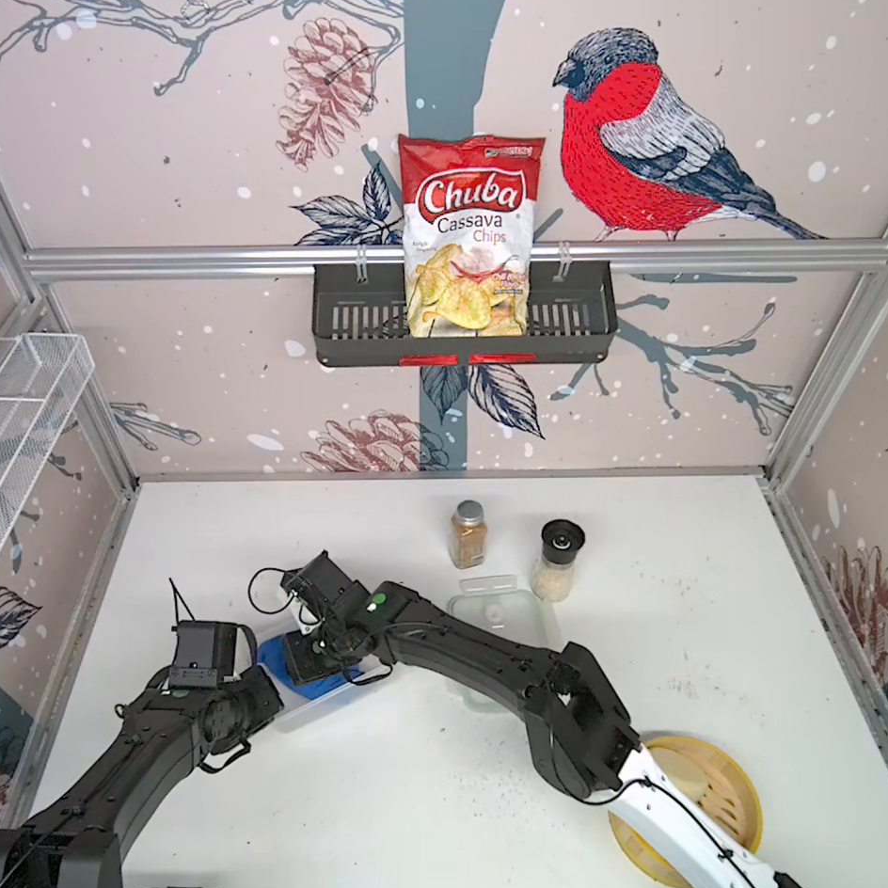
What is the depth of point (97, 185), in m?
0.899
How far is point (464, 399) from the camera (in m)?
1.180
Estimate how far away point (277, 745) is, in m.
0.911
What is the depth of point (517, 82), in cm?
82.5
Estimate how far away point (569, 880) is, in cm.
80.7
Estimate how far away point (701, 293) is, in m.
1.031
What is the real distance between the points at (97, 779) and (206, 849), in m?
0.373
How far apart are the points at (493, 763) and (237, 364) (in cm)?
73.2
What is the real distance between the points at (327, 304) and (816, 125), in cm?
65.8
